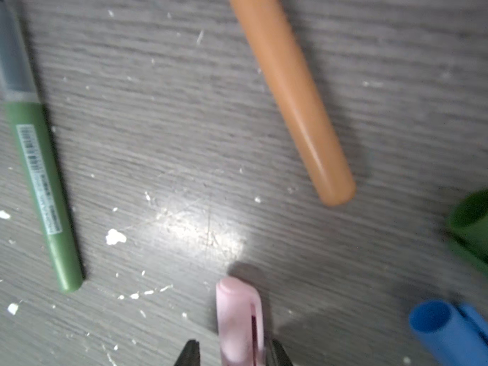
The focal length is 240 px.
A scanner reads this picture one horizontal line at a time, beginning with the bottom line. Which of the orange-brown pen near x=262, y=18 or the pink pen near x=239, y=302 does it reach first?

the pink pen

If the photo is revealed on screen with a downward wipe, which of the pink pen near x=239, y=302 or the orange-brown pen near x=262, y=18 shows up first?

the orange-brown pen

